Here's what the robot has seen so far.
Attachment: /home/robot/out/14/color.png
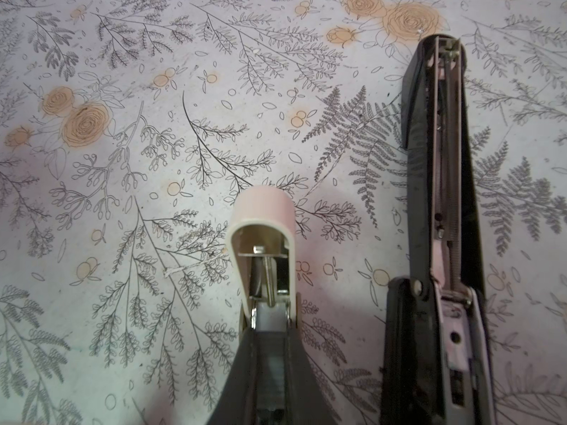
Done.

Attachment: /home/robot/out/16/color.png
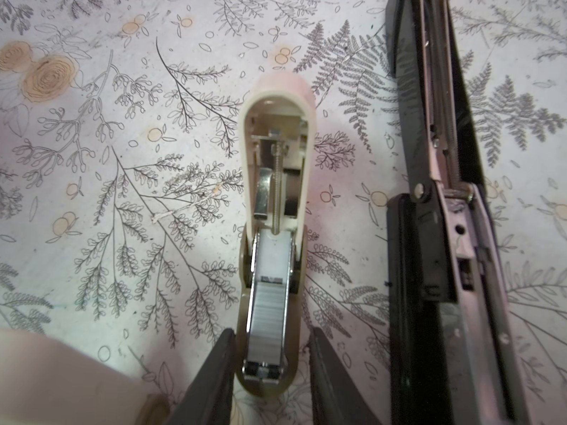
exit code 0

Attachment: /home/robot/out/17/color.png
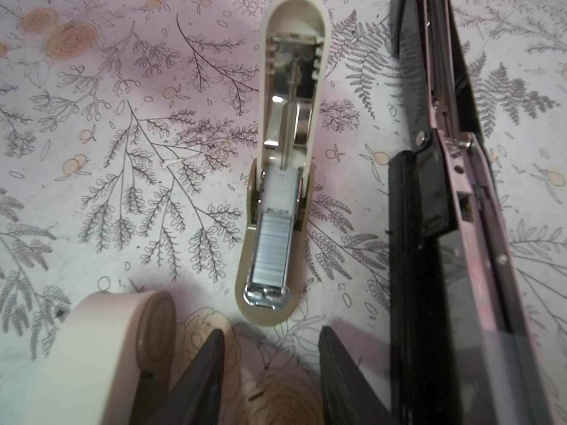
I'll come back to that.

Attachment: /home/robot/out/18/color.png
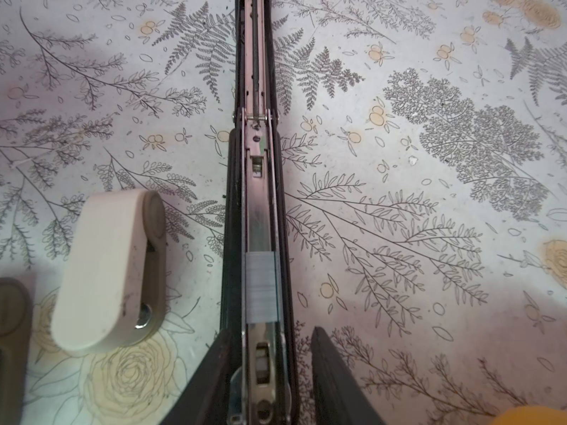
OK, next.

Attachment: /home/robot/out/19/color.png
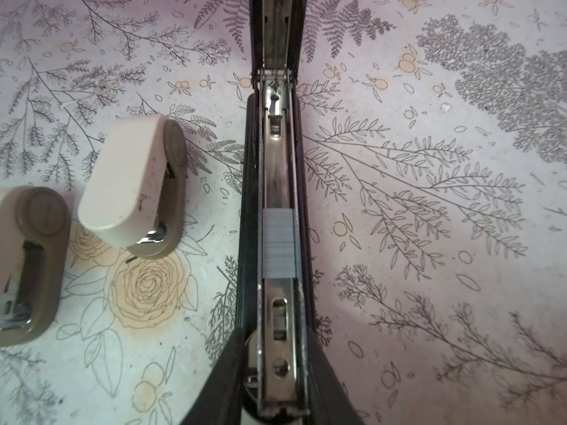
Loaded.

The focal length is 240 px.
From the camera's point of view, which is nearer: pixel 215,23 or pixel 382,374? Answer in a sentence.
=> The nearer one is pixel 382,374.
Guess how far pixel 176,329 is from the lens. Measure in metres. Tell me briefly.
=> About 0.110m from the camera.
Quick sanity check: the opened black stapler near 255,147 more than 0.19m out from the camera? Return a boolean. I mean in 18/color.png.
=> false
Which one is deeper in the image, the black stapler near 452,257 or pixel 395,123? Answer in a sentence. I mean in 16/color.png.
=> Pixel 395,123 is the more distant one.
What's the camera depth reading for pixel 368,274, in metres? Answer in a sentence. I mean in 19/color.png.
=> Its depth is about 0.120m.
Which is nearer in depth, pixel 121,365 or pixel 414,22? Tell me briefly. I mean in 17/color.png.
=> pixel 121,365
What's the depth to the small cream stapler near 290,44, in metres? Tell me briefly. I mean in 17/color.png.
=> 0.076m, roughly.
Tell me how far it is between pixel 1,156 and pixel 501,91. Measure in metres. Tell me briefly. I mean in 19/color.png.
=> About 0.313m, straight-line.
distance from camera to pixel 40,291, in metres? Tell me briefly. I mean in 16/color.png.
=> About 0.116m from the camera.
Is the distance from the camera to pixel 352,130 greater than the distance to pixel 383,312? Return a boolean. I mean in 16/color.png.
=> true
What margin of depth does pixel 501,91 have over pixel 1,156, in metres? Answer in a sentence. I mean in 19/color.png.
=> Depth difference is 0.023m.
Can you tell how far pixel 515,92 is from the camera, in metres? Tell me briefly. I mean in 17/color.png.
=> Depth: 0.152m.
